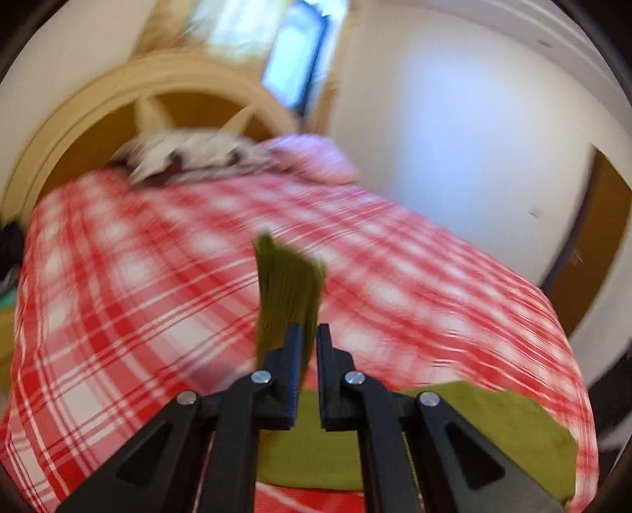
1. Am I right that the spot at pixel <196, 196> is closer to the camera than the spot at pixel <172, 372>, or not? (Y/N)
N.
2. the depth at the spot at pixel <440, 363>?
35.6 cm.
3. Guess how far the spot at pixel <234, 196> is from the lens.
70.8 cm.
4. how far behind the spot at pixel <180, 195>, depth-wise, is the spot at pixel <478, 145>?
84.0 cm.
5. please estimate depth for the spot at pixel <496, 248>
169.1 cm.
